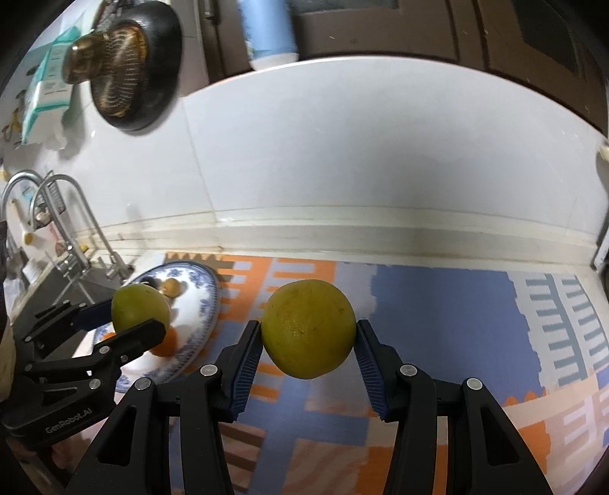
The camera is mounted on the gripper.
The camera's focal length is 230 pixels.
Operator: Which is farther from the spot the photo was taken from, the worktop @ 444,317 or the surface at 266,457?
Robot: worktop @ 444,317
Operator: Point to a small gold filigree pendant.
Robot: Not found.
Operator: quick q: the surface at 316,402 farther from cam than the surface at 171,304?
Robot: No.
